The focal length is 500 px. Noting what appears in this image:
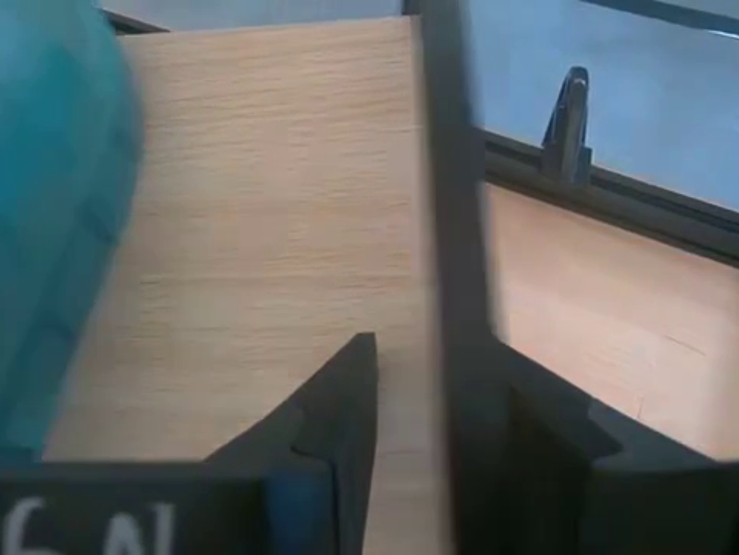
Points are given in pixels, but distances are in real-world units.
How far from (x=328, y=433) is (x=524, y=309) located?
0.762 ft

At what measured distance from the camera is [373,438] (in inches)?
3.47

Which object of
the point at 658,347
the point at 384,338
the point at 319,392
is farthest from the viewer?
the point at 658,347

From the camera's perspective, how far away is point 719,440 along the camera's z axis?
23.8 cm

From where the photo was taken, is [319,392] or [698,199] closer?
[319,392]

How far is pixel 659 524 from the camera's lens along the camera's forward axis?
0.137 ft

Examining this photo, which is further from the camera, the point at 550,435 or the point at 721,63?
the point at 721,63

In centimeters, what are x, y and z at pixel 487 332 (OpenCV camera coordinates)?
(2.2, 1.0, 9.4)

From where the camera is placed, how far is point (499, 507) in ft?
0.267

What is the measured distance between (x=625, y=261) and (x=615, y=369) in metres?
0.066

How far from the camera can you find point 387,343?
119mm

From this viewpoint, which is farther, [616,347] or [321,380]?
[616,347]

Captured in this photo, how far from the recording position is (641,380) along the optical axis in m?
0.255

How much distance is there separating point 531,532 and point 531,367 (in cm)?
2.5

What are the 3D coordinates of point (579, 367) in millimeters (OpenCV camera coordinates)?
(111, 47, 260)

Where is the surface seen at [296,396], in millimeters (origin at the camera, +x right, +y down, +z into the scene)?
(-11, 18, 75)

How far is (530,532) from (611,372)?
0.212 metres

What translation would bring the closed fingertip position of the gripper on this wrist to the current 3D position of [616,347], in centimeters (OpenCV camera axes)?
(11.8, 1.9, 15.4)

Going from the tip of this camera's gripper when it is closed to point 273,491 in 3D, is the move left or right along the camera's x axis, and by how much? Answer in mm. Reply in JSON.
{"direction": "left", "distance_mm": 21}

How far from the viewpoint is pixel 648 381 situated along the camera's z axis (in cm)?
25.4

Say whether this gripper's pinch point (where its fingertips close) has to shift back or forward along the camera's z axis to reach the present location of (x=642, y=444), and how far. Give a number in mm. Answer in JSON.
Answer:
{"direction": "back", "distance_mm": 50}

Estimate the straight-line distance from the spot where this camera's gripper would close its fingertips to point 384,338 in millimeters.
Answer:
15

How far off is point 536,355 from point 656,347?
2.51 inches

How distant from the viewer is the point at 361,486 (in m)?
0.080

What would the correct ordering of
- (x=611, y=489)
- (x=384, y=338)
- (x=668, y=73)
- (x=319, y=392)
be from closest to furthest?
(x=611, y=489)
(x=319, y=392)
(x=384, y=338)
(x=668, y=73)

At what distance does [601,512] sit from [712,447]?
0.789ft

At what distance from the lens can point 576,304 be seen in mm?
275
